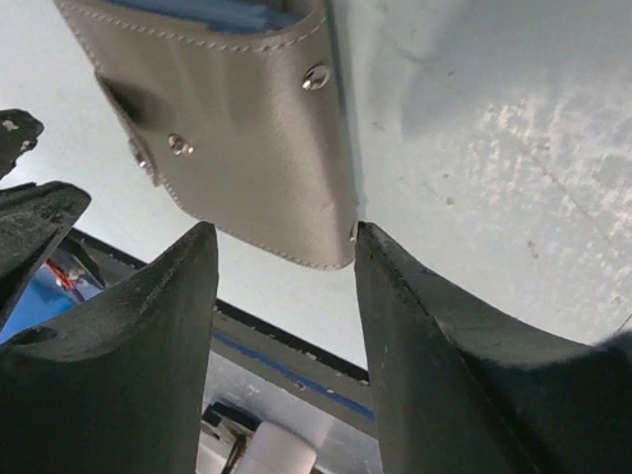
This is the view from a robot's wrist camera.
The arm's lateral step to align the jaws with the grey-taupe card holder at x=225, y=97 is 1.5 cm left.
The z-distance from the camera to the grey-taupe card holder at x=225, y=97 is 13.3 cm.
